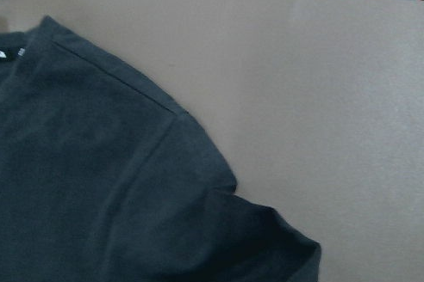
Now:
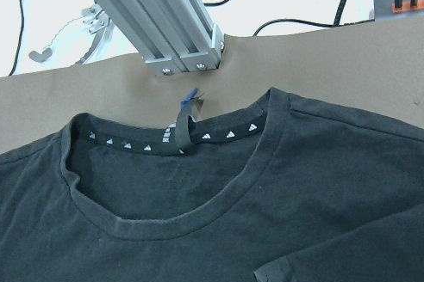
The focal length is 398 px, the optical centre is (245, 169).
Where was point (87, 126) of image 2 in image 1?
out of view
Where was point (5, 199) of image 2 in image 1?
out of view
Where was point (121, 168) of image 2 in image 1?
out of view
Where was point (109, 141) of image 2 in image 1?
out of view
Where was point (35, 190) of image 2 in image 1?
out of view
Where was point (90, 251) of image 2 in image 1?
out of view
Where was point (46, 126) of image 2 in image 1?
out of view
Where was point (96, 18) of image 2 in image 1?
out of view
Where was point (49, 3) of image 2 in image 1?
out of view
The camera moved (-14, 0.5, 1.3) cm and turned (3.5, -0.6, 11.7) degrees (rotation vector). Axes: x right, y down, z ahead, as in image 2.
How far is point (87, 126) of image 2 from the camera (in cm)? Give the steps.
Match in image 1: out of view, so can't triangulate
Depth by eye: about 36.6 cm
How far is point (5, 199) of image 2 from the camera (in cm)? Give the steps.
Match in image 1: out of view, so can't triangulate
Depth by eye: about 36.4 cm
